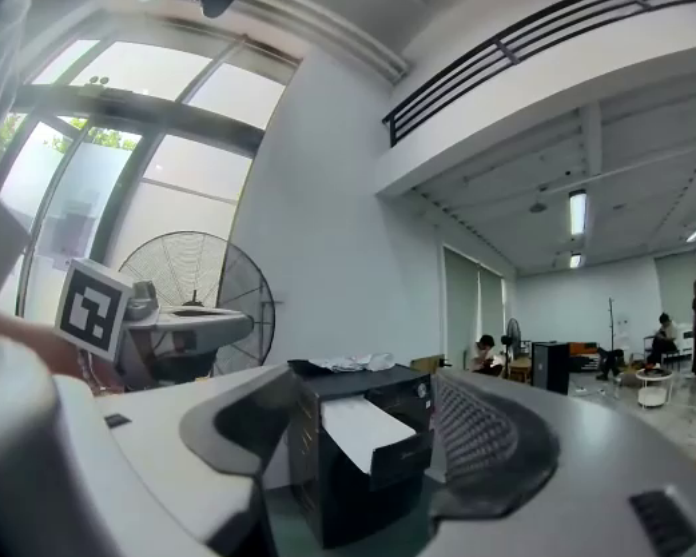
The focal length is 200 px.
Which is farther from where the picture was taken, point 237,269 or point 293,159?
point 293,159

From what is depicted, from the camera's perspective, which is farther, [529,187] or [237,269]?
[529,187]

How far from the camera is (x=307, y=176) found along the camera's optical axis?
1572mm

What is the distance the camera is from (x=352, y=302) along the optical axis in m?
1.66

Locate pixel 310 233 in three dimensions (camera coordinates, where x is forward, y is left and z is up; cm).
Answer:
(152.6, 29.0, 34.8)

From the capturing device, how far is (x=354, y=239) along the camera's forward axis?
175.7 centimetres

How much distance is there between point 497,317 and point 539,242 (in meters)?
2.04

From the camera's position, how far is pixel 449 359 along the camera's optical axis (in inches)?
108.39

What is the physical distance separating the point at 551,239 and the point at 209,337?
474.1cm

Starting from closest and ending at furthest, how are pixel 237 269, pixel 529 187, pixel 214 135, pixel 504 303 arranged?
1. pixel 237 269
2. pixel 214 135
3. pixel 529 187
4. pixel 504 303

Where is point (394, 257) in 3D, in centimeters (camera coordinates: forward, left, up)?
(201.9, -47.7, 21.9)

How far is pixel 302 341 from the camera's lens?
54.48 inches

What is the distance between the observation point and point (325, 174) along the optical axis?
167.1 cm

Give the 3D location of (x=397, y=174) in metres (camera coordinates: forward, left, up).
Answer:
(1.740, -0.458, 0.991)

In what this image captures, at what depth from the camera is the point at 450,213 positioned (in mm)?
2579

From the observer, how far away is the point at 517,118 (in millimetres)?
835

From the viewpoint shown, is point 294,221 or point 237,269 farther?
point 294,221

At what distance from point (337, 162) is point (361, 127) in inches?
29.79

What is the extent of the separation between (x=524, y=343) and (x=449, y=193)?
463.8 cm

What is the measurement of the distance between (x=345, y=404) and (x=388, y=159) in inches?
84.21

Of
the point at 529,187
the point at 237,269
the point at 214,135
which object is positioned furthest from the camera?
the point at 529,187

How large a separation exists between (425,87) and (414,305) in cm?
256.5

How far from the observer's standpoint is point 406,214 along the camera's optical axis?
224.4 cm
